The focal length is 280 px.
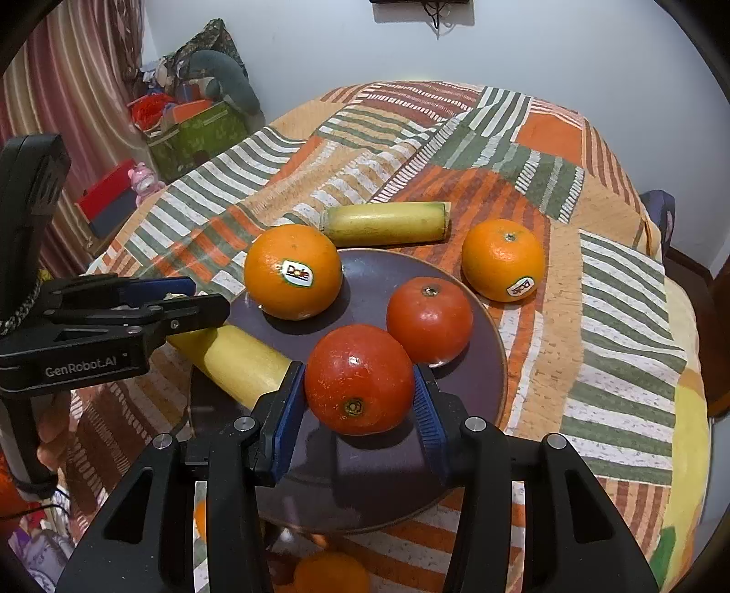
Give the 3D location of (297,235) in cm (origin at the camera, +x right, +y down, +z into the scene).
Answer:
(-3.8, -4.2, 17.1)

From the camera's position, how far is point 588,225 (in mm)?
259

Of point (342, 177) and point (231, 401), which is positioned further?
point (342, 177)

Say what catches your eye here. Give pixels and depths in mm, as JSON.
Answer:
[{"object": "plate", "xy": [366, 268], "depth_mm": 209}, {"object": "smooth tomato", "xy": [359, 378], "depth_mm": 96}]

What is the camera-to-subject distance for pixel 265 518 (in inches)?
3.82

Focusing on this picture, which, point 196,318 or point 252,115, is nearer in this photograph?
point 196,318

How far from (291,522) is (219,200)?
0.356 metres

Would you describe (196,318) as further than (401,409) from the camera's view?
Yes

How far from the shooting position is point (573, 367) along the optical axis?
0.135 metres

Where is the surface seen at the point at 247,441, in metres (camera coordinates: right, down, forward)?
(-0.031, 0.040, 0.070)

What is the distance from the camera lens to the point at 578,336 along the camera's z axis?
0.494 ft

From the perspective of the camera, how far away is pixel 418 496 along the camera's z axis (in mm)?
102

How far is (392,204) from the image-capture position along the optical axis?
8.91 inches

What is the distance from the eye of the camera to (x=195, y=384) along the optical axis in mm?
154

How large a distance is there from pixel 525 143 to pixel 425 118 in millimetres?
164

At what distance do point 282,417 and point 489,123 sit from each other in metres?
0.481

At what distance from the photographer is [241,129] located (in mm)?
1276

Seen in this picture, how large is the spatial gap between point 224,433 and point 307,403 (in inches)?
1.71
